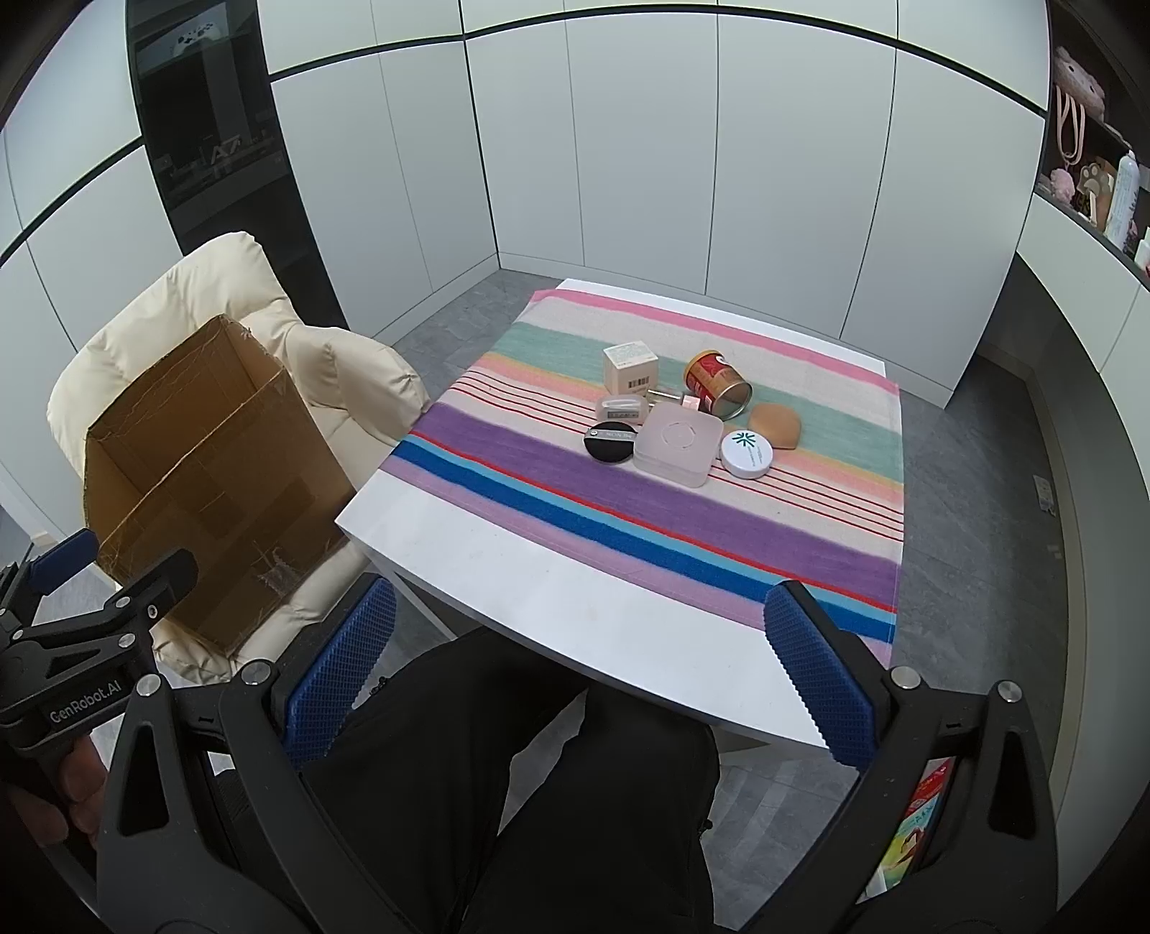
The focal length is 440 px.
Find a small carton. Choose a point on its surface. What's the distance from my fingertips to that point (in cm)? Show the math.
Where the fingertips would meet: pixel (581, 575), depth ≈ 12.9 cm
Small carton: pixel (629, 364), depth ≈ 48.2 cm
Ahead = object depth - fingertip depth = 48.2 - 12.9 = 35.3 cm
Right of the fingertips ≈ 5.6 cm
Down from the fingertips ≈ -13.5 cm
Distance = √(ahead² + right² + down²) = √(35.3² + 5.6² + (-13.5)²) = 38.2 cm
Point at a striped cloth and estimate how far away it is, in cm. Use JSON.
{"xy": [497, 449], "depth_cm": 48.1}
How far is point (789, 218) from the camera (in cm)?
102.7
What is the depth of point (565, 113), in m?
1.12
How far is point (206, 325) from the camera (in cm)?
43.2
